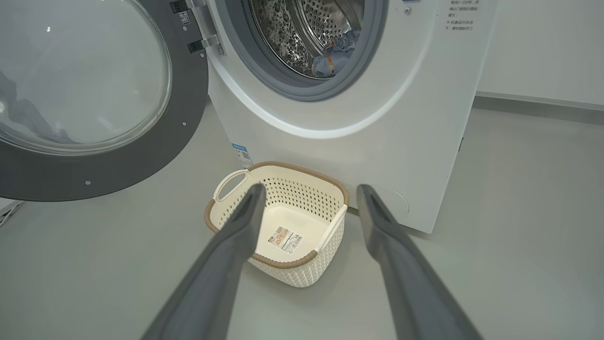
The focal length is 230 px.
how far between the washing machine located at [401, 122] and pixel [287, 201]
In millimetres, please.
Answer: Straight line: 373 millimetres.
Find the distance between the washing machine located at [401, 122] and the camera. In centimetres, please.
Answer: Close to 38.1 centimetres.
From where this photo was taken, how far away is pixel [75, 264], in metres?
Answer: Pixel [75, 264] sits about 0.646 metres away.
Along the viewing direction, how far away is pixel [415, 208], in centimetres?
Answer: Close to 48.9 centimetres.
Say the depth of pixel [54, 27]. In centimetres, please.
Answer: That's 31.0 centimetres.
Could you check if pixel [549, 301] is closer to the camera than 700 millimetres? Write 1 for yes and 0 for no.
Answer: 1
